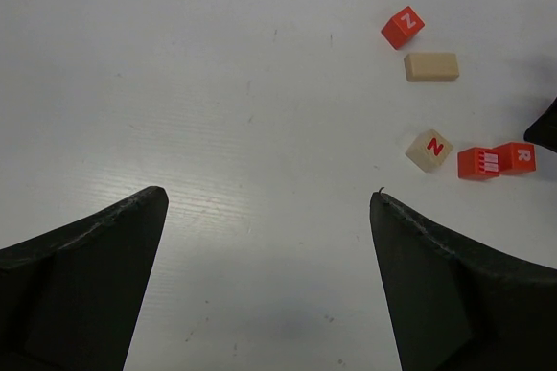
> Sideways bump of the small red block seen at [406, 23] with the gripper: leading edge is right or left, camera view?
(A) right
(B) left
(A) right
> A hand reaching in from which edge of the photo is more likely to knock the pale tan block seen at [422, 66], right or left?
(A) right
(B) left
(A) right
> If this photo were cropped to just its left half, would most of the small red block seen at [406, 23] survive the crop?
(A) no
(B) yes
(A) no
